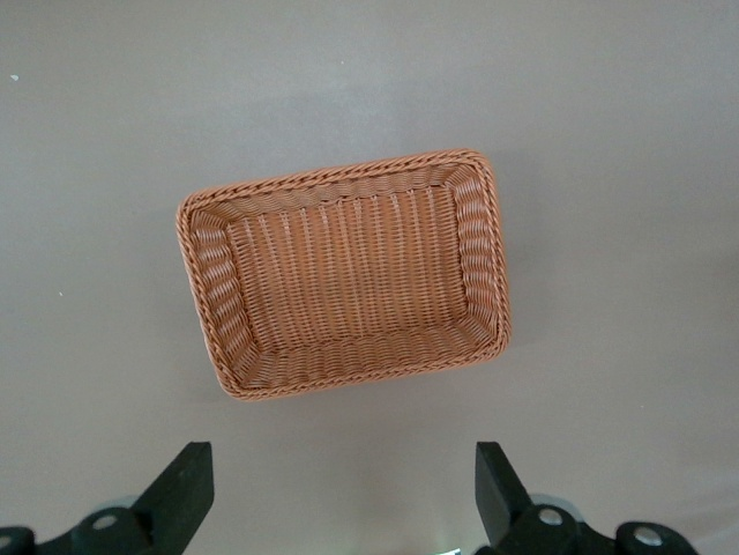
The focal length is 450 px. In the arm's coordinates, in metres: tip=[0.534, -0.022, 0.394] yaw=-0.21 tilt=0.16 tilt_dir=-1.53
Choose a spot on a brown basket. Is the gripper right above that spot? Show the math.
Brown basket: pixel (350, 274)
Spot straight below the gripper: (351, 255)
Gap right in the picture ~ -0.002 m
Gap up in the picture ~ -0.024 m
Picture right, in the arm's axes = (cos(yaw), sin(yaw)) = (cos(-0.21), sin(-0.21)) = (0.978, -0.208)
Picture up, in the arm's axes = (-sin(yaw), cos(yaw)) = (0.208, 0.978)
Move = gap right * picture right + gap up * picture up = -0.002 * (0.978, -0.208) + (-0.024) * (0.208, 0.978) = (-0.007, -0.023) m
Goal = tip + move = (0.534, -0.022) + (-0.007, -0.023) = (0.527, -0.045) m
Length of the move = sqrt((-0.007)**2 + (-0.023)**2) = 0.024 m
Lined up (within 0.02 m)? 0.024 >= 0.02, so no
